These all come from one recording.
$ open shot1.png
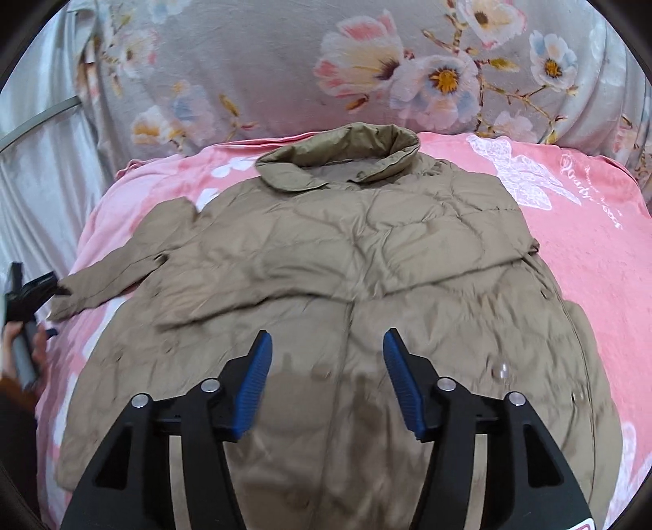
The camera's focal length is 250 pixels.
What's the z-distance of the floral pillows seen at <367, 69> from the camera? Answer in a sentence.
It's roughly 363 millimeters from the lens.

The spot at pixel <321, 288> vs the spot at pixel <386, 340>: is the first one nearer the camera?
no

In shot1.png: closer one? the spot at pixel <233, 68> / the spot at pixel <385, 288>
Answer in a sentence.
It's the spot at pixel <385, 288>.

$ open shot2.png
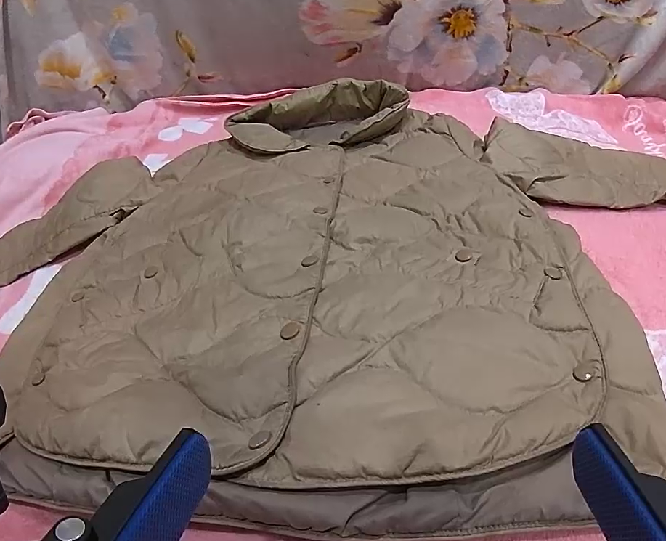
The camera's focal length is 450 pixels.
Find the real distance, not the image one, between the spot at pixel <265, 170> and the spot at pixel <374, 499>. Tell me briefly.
Straight line: 426 millimeters.

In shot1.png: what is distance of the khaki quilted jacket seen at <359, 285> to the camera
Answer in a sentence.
That's 199 millimeters.

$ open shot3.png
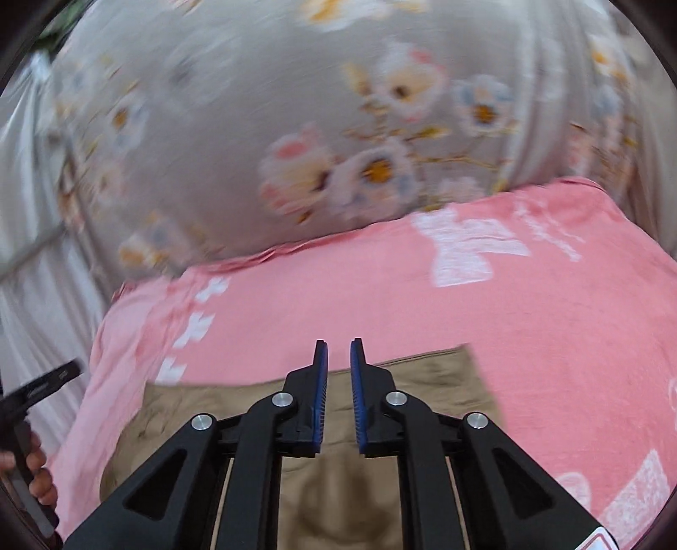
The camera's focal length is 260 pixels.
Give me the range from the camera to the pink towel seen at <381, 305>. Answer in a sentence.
The camera is 426 millimeters from the pink towel seen at <381, 305>.

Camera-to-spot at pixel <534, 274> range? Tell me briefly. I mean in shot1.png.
Around 166 millimeters.

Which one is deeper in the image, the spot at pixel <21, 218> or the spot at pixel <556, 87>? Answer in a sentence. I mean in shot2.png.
The farther one is the spot at pixel <556, 87>.

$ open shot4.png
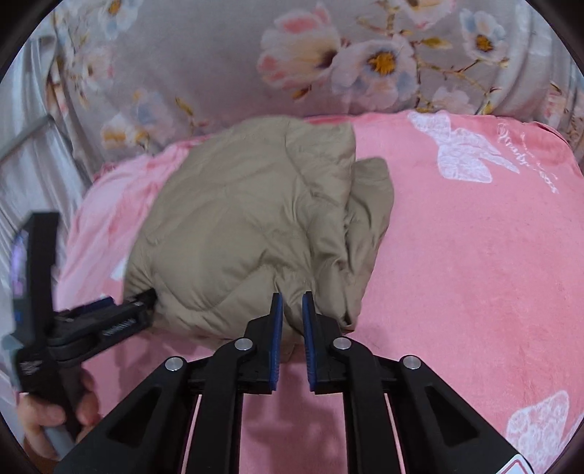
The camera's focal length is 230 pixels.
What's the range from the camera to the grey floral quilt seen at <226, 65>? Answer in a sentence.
Its depth is about 352 millimeters.

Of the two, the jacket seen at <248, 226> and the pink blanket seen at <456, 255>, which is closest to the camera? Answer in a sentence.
That's the jacket.

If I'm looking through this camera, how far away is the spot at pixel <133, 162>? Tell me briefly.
Around 533 millimeters.

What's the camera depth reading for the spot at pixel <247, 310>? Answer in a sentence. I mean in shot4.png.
That's 141 millimeters.

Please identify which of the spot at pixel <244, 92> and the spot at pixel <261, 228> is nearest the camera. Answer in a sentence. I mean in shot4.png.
The spot at pixel <261, 228> is closest.

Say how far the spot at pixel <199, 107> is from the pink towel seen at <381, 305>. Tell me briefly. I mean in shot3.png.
About 536 millimeters, straight-line.

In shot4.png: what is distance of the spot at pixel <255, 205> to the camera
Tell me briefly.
175 millimeters or so.

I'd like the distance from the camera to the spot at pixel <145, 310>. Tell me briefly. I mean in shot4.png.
Roughly 146 millimeters.

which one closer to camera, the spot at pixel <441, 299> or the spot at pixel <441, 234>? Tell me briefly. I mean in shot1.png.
The spot at pixel <441, 299>.

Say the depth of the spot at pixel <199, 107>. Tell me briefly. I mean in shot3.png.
About 391 millimeters from the camera.

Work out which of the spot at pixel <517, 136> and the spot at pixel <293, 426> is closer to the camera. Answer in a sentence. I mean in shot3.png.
That's the spot at pixel <293, 426>.

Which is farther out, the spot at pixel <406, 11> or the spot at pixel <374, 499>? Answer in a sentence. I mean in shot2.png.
That would be the spot at pixel <406, 11>.

